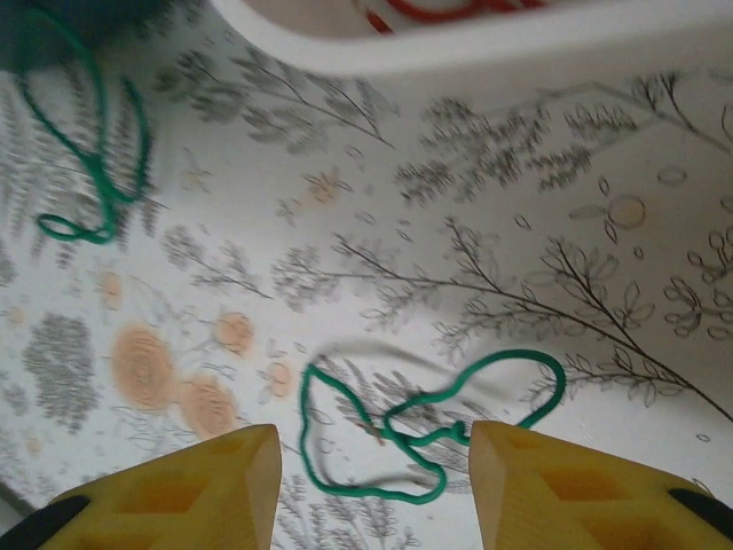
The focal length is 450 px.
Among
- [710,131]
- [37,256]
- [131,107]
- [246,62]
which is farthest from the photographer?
[37,256]

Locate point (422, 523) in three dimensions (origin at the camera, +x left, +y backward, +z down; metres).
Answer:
(-0.018, -0.155, 0.087)

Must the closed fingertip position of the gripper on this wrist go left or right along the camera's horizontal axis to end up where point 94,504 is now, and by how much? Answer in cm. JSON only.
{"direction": "left", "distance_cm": 4.0}

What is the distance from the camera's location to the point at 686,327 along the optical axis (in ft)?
0.392

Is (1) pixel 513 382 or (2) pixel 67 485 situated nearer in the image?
(1) pixel 513 382

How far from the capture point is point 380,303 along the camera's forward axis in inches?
6.07

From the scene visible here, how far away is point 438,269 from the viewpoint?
14.6 cm

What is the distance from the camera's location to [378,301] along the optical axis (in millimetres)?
155

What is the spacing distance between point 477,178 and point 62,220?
20.0 centimetres

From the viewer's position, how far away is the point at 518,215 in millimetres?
134

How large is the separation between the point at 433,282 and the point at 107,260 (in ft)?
0.512

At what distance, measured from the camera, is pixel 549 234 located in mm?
131

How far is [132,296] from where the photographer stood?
0.202m

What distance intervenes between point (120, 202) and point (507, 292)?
17.1 cm

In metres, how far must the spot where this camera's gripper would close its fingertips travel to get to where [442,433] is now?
0.063

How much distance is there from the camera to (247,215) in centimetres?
17.3

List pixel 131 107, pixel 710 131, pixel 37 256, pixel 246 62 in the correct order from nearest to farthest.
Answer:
1. pixel 710 131
2. pixel 246 62
3. pixel 131 107
4. pixel 37 256

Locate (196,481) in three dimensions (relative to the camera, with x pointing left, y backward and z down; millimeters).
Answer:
(28, -71, 33)

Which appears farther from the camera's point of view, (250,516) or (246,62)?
(246,62)

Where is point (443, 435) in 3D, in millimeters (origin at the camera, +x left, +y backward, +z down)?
(-25, -149, 54)

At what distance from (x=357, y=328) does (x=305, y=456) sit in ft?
0.185

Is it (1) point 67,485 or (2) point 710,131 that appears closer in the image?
(2) point 710,131

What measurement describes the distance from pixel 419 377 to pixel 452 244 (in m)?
0.046

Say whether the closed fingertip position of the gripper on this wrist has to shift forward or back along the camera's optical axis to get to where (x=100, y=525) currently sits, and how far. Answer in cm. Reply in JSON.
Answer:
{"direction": "back", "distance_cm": 3.5}

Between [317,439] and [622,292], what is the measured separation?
0.116 m

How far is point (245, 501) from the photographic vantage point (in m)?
0.071

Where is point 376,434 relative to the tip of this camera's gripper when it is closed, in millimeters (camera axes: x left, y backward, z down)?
(-1, -66, 21)
